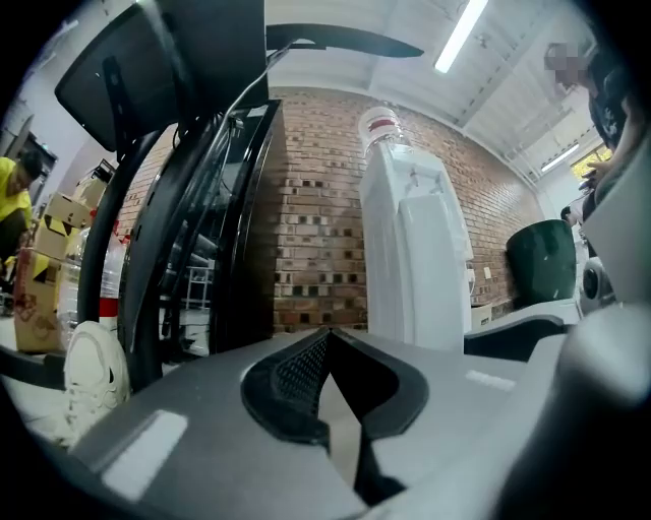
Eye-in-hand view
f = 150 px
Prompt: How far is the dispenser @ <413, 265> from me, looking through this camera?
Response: Looks like 352 mm.

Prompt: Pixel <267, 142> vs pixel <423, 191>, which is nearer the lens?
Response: Pixel <267, 142>, by the look of it.

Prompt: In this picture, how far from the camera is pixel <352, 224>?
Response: I'd estimate 787 mm.

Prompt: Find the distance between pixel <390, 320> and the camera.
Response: 399 mm.

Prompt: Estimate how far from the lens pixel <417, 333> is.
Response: The depth is 315 mm.

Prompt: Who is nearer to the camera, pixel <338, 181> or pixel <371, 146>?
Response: Looks like pixel <371, 146>.

